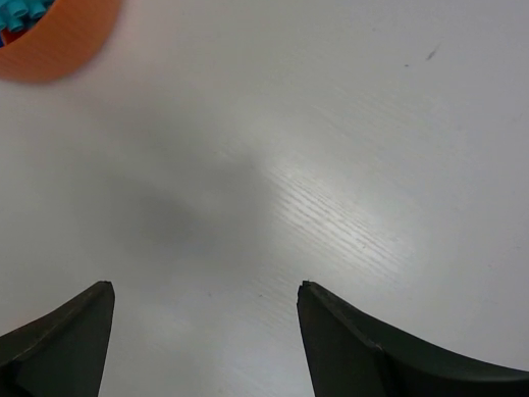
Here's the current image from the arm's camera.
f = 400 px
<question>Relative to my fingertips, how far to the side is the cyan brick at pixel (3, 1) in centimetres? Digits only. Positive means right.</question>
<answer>-9.7</answer>
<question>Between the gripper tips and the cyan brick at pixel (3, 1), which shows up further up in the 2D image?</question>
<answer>the cyan brick at pixel (3, 1)</answer>
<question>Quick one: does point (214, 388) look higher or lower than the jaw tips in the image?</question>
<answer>lower</answer>
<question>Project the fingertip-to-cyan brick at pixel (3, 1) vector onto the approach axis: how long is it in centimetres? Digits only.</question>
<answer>13.0</answer>
